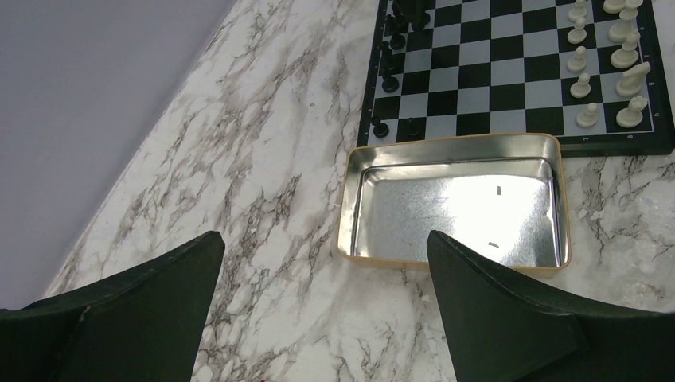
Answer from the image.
The camera's distance to the surface at (130, 157) comes out to 23.1 inches.
The surface at (409, 324) sits 12.6 inches from the camera.
Measured in 3D, the distance from the surface at (72, 63) to the surface at (408, 83) is 18.8 inches.
Of the surface at (408, 83) and the surface at (133, 123), the camera is farther from the surface at (133, 123).
Seen from the camera, the surface at (72, 63) lies at a depth of 19.3 inches.
The surface at (48, 200) has a depth from the camera of 20.5 inches.
Taking depth into account, the surface at (130, 157) and the surface at (133, 123) are 2.3 inches apart.
The surface at (580, 286) lies at roughly 11.1 inches from the camera.
